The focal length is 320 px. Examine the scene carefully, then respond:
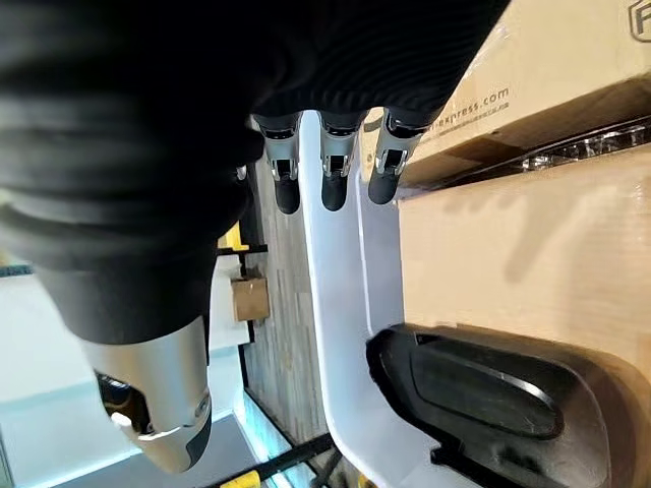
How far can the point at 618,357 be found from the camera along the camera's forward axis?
0.877 ft

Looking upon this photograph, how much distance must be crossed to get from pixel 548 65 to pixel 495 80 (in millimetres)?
41

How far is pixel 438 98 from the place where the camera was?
8.7 cm

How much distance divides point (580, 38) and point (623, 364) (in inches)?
10.24

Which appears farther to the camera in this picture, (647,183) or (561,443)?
(561,443)

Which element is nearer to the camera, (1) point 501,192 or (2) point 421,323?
(1) point 501,192

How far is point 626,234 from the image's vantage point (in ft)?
0.838

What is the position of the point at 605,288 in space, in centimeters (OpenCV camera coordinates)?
(24.9, 2.4, 27.1)

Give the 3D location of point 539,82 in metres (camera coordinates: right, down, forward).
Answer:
(0.186, -0.144, 0.260)

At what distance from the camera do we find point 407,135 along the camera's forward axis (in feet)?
0.406

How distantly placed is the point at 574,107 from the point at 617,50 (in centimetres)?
4.7

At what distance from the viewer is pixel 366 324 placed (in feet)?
1.775

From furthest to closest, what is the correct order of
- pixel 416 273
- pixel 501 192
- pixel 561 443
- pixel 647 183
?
pixel 416 273, pixel 501 192, pixel 561 443, pixel 647 183

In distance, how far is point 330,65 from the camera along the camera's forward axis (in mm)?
69

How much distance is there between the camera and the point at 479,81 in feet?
0.978

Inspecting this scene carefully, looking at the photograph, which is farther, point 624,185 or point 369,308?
point 369,308

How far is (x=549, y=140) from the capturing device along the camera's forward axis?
0.329 m

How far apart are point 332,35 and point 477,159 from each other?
37.0cm

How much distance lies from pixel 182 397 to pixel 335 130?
11.3 centimetres

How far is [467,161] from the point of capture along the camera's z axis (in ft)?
1.242

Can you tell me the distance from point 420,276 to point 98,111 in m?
0.452

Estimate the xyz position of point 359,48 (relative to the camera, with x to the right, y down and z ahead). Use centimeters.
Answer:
(1.0, -4.3, 6.6)

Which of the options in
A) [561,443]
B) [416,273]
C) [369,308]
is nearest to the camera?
[561,443]
